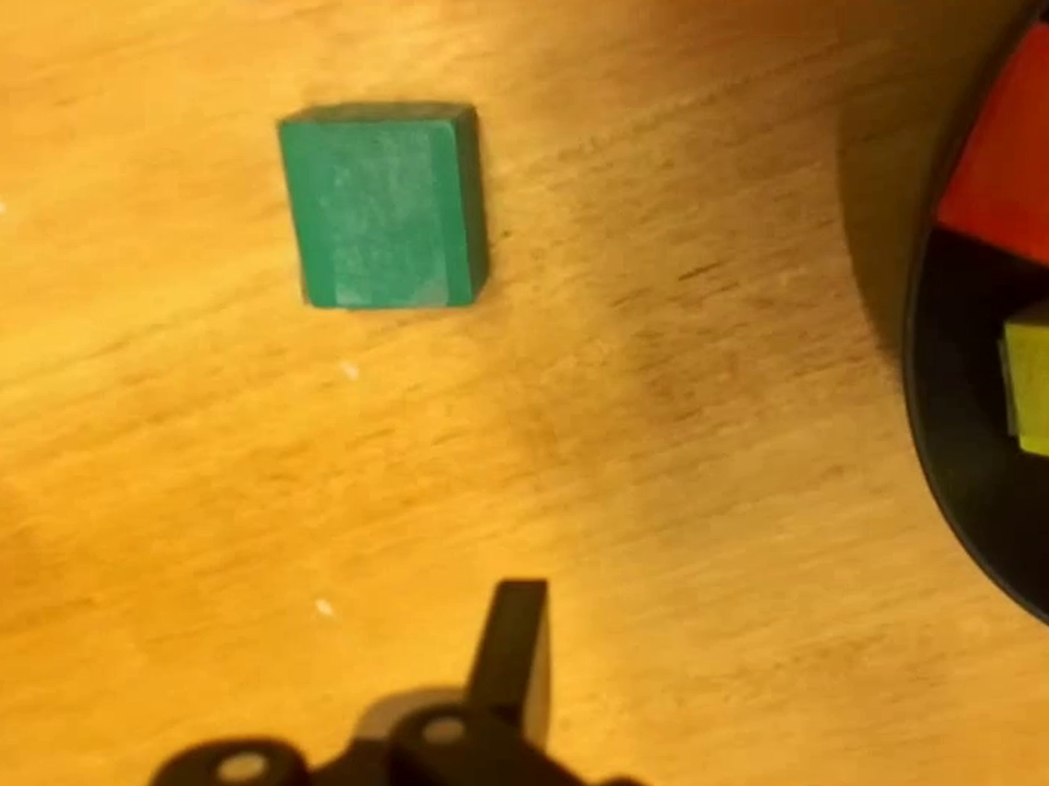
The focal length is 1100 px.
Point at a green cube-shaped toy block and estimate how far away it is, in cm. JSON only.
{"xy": [377, 156], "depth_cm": 23.0}
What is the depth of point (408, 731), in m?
0.11
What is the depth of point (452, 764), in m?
0.11
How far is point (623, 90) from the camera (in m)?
0.25
